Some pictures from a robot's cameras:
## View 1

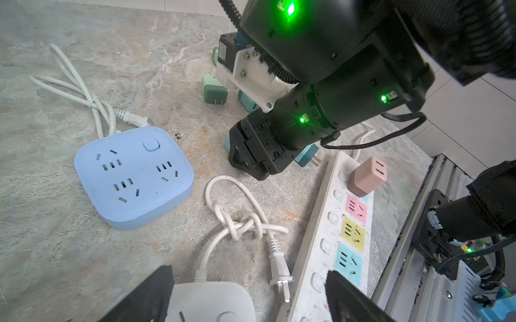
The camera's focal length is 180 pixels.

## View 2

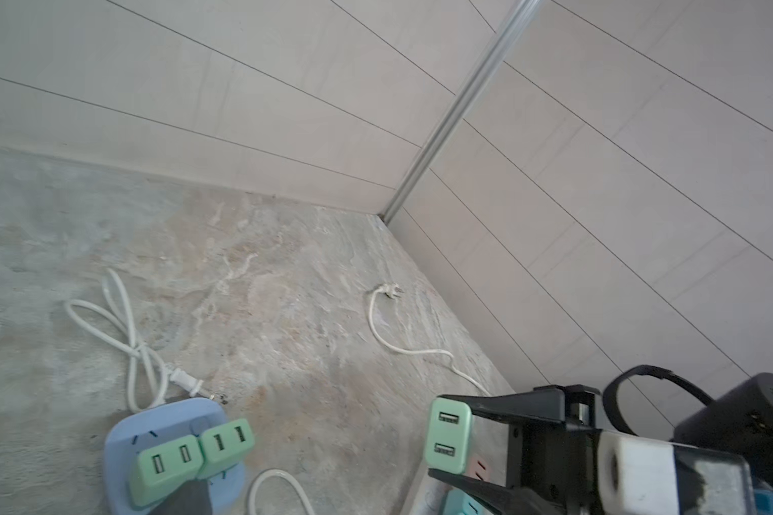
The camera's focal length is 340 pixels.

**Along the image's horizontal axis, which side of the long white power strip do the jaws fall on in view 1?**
left

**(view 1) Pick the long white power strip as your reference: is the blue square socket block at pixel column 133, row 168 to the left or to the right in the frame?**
left

